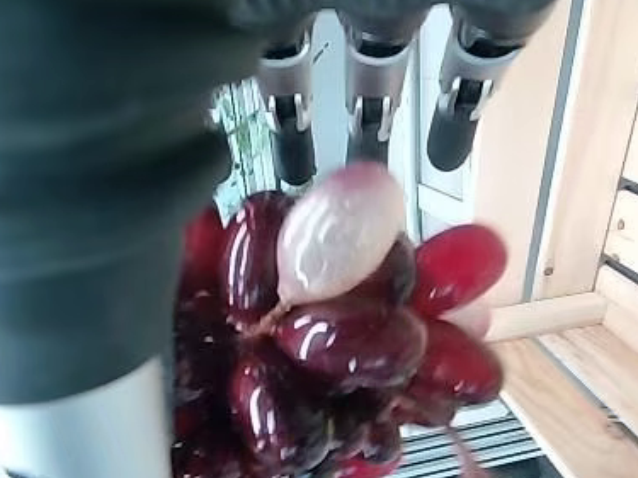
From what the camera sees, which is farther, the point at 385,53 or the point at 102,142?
the point at 385,53

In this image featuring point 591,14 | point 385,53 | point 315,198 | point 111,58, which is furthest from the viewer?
point 591,14

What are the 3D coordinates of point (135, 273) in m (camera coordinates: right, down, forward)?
(-0.022, 0.004, 0.062)

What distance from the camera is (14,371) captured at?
2.42 inches

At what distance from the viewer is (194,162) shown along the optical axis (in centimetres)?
6.3

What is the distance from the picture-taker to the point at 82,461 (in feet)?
0.23

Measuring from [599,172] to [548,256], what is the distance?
0.07m

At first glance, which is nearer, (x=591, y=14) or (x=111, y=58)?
(x=111, y=58)

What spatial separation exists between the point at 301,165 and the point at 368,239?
9.4 cm

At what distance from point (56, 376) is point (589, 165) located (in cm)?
42.5

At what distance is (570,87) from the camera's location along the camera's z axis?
38.2 centimetres

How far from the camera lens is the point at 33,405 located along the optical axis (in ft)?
0.21

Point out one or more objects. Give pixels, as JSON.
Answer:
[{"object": "grapes", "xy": [322, 341]}]

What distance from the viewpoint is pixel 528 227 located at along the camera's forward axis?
16.99 inches

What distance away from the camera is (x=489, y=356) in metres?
0.12

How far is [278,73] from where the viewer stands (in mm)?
157

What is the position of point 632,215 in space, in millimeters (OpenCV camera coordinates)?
(250, -17, 448)

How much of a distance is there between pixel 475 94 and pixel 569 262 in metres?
0.35
